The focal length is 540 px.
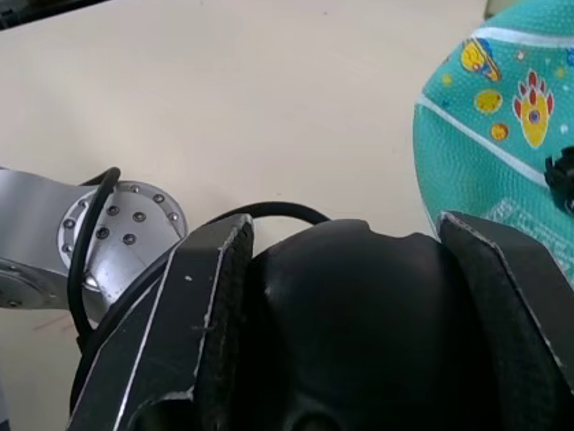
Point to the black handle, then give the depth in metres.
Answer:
(354, 381), 0.069 metres

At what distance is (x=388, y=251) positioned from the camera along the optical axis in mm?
84

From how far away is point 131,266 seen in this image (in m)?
0.235

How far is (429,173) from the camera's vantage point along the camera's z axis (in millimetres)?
264

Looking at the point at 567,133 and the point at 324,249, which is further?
the point at 567,133

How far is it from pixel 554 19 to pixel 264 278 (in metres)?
0.204

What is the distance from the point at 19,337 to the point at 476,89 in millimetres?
282

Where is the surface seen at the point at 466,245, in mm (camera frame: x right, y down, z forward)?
(28, 5, 83)

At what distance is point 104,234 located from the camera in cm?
24.0

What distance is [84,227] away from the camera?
234mm

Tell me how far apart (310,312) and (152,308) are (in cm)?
2.2

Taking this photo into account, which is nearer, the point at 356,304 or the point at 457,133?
the point at 356,304

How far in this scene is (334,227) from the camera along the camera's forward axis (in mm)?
89

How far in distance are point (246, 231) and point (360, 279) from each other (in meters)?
0.022

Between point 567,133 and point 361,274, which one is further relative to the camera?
point 567,133

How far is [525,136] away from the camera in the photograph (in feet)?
0.759

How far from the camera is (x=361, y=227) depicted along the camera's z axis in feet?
0.295

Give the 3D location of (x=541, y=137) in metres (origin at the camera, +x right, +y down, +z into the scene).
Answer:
(0.109, -0.033, 0.226)
